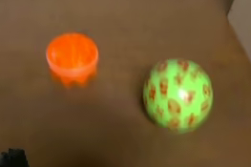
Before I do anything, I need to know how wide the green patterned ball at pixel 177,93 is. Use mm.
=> 62 millimetres.
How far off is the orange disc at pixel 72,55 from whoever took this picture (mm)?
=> 317 millimetres.
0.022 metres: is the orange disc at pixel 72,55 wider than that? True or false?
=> True.
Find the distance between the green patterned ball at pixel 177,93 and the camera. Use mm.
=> 265 millimetres.
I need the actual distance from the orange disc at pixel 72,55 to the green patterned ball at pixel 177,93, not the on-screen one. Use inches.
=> 5 inches.
